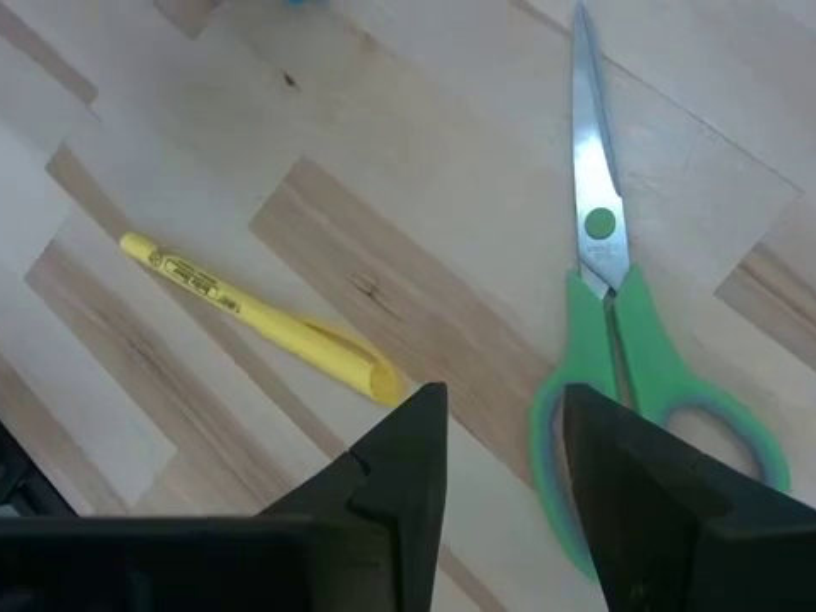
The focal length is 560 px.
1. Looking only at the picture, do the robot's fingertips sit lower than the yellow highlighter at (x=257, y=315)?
yep
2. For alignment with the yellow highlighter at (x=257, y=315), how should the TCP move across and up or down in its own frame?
left: 85 millimeters; down: 21 millimeters
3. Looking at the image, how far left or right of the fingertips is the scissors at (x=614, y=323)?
right: 44 millimeters
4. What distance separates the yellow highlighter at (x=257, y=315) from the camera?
211 millimeters
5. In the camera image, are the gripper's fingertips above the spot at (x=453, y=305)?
nope
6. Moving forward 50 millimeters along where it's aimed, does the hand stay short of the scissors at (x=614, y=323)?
yep
